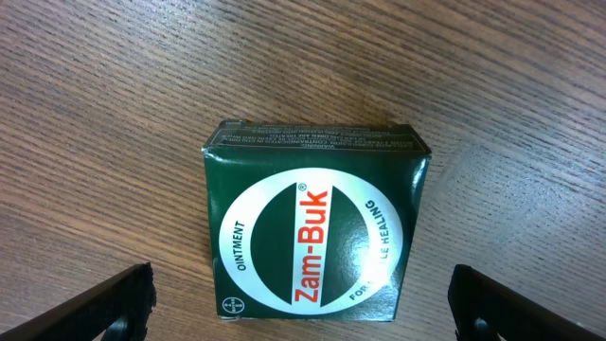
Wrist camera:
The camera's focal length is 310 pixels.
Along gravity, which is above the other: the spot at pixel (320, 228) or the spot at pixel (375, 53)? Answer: spot at pixel (320, 228)
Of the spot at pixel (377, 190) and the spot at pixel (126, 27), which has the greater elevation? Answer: spot at pixel (377, 190)
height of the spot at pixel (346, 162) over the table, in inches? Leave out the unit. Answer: 1.1
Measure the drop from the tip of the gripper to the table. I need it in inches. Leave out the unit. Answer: 1.2
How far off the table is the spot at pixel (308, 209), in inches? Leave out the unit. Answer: 1.1
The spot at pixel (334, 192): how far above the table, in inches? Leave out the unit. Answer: 1.1
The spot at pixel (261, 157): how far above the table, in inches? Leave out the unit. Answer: 1.1
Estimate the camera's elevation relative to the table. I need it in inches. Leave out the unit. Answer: 4.2
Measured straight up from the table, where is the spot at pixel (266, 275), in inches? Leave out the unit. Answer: 1.1
